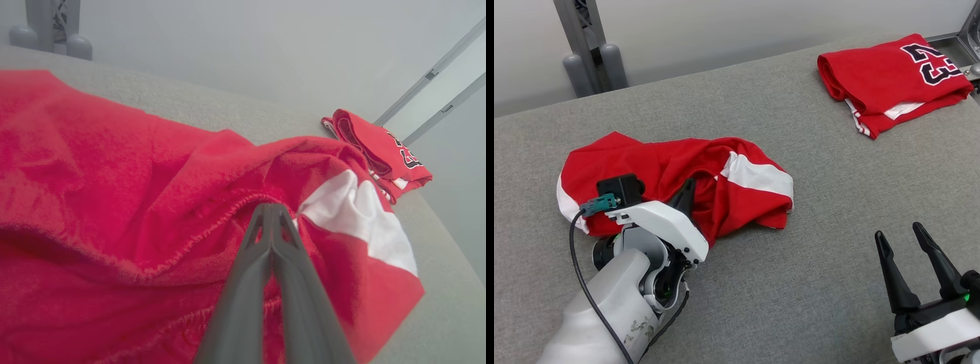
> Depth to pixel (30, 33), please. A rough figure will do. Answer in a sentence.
I'd estimate 17 inches.
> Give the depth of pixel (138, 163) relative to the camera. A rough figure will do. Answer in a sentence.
Its depth is about 5 inches.
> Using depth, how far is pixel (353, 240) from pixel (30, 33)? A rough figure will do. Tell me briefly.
Close to 23 inches.
